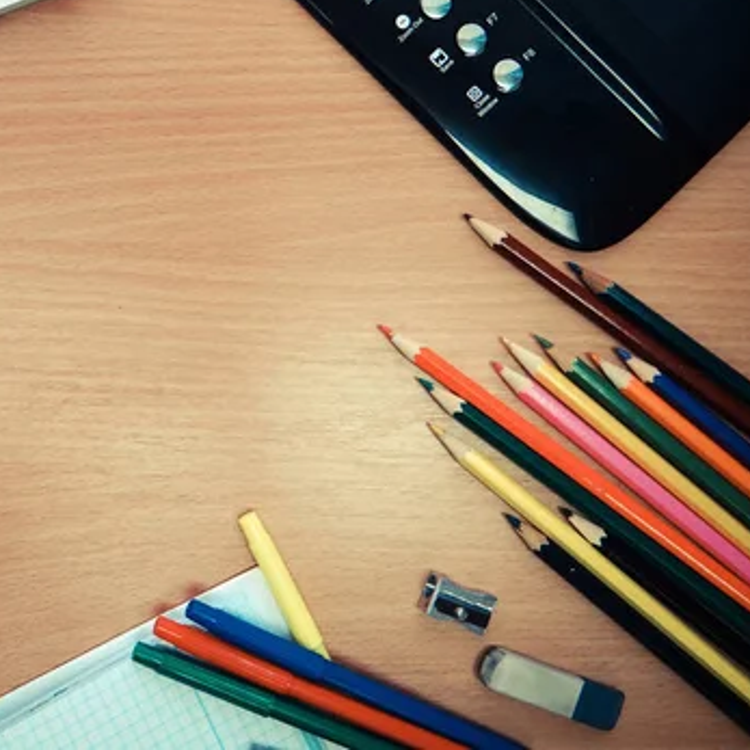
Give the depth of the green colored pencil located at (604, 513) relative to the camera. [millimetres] Somewhere near 553mm.
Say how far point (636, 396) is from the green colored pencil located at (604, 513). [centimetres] I'd say 4.5cm.
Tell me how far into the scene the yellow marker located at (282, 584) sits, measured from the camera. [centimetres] It's 54.8cm away.
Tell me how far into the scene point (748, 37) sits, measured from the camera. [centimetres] It's about 56.3cm away.
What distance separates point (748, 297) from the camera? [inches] The depth is 22.4in.
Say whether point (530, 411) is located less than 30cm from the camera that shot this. no
